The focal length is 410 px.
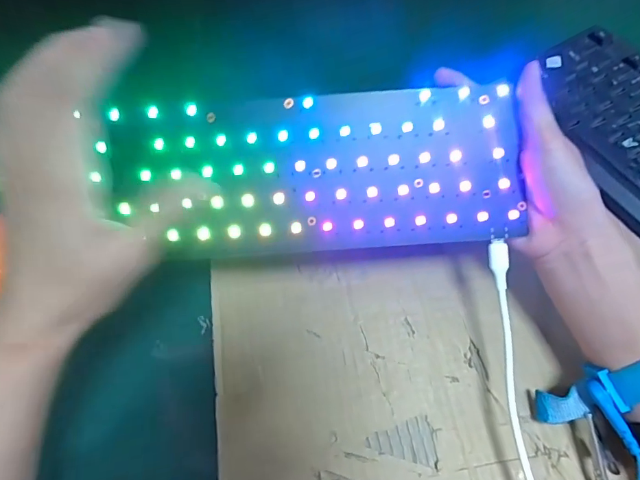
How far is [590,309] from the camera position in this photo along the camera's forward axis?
24.3 cm

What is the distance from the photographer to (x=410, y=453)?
0.829 ft

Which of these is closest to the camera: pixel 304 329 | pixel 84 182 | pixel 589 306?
pixel 84 182

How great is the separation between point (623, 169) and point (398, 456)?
273 mm

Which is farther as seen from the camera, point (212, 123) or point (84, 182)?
point (212, 123)

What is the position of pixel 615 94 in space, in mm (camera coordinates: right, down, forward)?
(253, -124, 358)

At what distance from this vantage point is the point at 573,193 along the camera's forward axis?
240 millimetres

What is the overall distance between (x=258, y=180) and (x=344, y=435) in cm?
16.8

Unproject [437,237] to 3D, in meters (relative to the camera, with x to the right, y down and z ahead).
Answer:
(0.073, -0.001, 0.257)

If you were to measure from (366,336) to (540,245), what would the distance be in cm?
12.4

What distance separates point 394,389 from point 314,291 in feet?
0.28

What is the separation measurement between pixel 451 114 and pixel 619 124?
18.9 cm

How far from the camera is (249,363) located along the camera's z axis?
0.900 feet

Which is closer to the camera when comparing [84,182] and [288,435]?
[84,182]

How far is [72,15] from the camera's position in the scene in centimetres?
109.4

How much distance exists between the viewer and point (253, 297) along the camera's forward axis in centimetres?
29.5

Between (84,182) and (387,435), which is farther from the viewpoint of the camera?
(387,435)

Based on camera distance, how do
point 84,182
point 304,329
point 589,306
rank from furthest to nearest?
point 304,329
point 589,306
point 84,182

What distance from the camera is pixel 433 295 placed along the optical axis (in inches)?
11.71

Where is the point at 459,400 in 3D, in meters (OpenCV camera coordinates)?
(0.089, 0.103, 0.267)

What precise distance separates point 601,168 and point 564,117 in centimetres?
5.4

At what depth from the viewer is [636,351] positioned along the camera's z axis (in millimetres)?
227

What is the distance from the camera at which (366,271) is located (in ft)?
1.00
